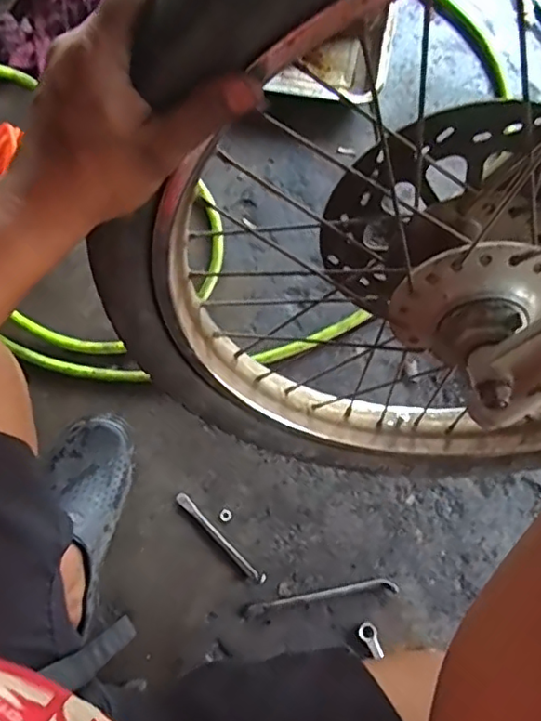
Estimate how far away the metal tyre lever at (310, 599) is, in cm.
67.2
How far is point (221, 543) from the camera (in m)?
0.685
